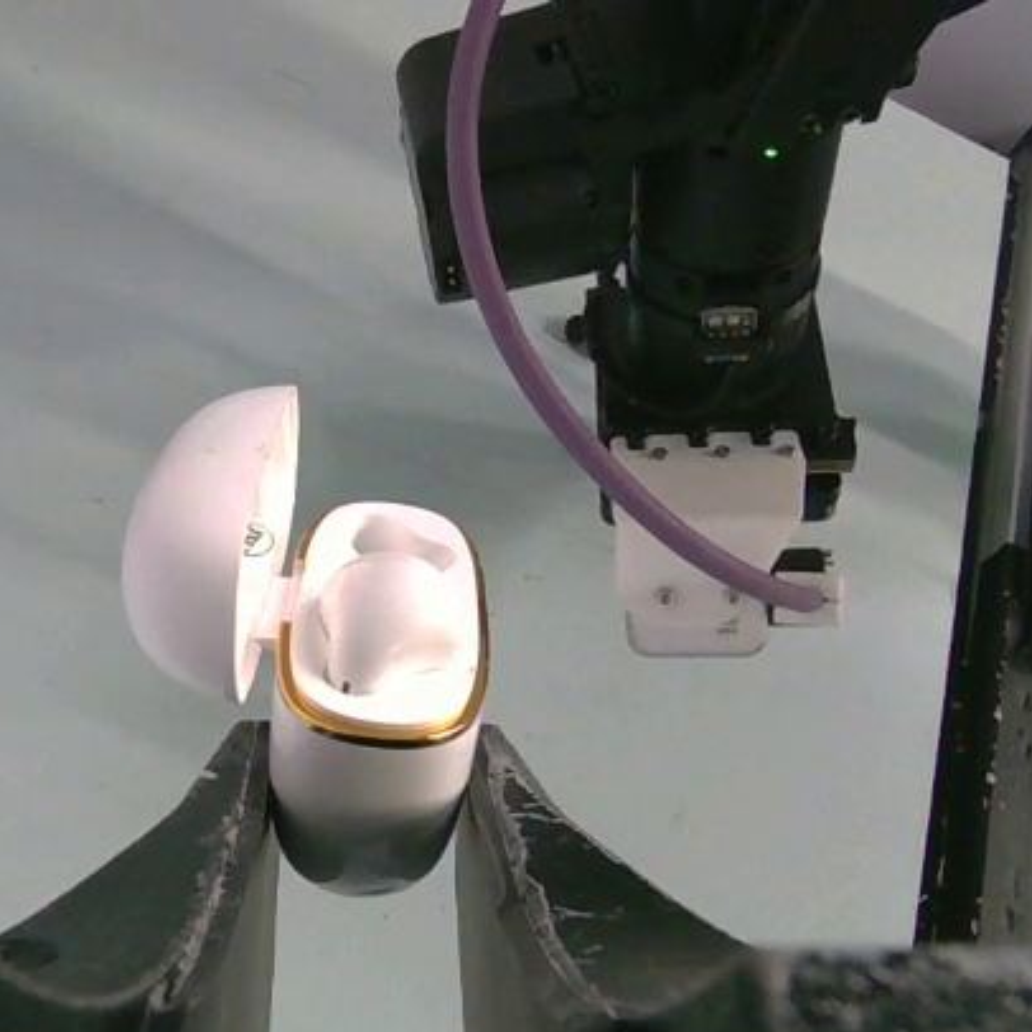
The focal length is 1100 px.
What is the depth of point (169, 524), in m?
0.110
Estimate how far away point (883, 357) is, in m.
0.561
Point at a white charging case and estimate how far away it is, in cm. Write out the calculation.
Location: (357, 598)
Endpoints: (187, 422), (453, 810)
Apparent span = sqrt((453 - 187)^2 + (810 - 422)^2) = 470 px
Real span ≈ 5.2 cm
Depth = focal length * real span / apparent span = 1100 * 5.2 / 470 = 12.2 cm
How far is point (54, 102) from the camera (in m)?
0.496
